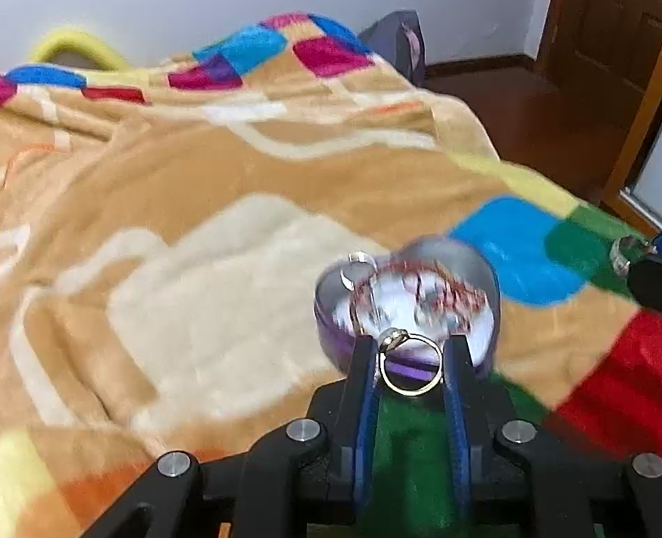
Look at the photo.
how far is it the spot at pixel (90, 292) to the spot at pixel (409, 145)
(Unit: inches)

Approximately 12.2 inches.

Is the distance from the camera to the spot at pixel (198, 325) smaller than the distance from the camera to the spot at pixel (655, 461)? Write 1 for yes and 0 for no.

0

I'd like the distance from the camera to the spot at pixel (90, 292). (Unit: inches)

The camera is 10.4 inches from the spot at pixel (90, 292).

